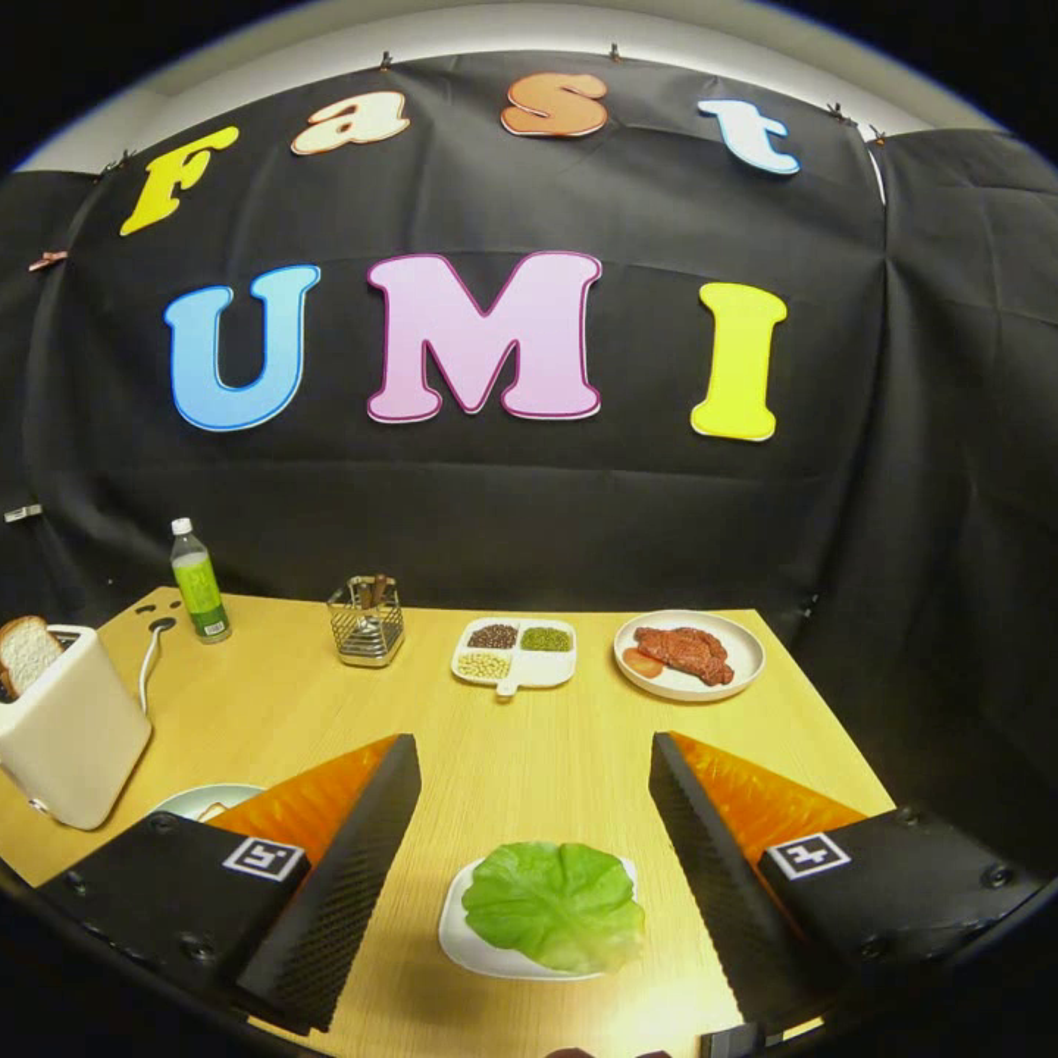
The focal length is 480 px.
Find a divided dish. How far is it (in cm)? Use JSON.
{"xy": [516, 656], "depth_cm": 61.0}
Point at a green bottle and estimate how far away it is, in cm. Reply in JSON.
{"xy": [199, 584], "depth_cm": 58.5}
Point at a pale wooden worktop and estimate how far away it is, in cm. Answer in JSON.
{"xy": [487, 764], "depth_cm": 43.6}
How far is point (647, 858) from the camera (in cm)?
31.1
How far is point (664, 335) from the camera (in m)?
0.669
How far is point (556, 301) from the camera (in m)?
0.640
